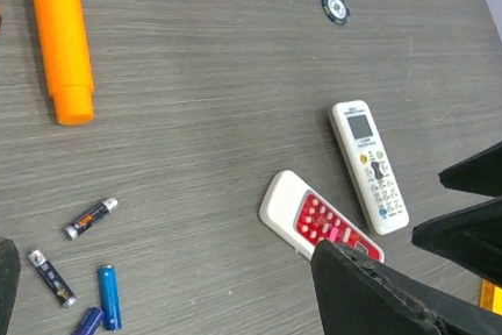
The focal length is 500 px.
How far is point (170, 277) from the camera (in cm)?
36.7
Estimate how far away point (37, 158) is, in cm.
34.2
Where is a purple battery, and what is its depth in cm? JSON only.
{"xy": [88, 327], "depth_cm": 32.0}
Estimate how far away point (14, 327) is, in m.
0.31
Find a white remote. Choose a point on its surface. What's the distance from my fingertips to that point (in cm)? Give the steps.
Where the fingertips would meet: pixel (171, 248), depth ~ 14.9 cm
White remote: pixel (361, 147), depth ~ 47.8 cm
Ahead = object depth - fingertip depth = 47.8 - 14.9 = 32.9 cm
Right of the fingertips ~ 17.4 cm
Down from the fingertips ~ -5.5 cm
Straight-line distance = sqrt(ahead**2 + right**2 + down**2) = sqrt(32.9**2 + 17.4**2 + (-5.5)**2) = 37.6 cm
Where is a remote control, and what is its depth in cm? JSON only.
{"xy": [300, 216], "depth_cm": 42.4}
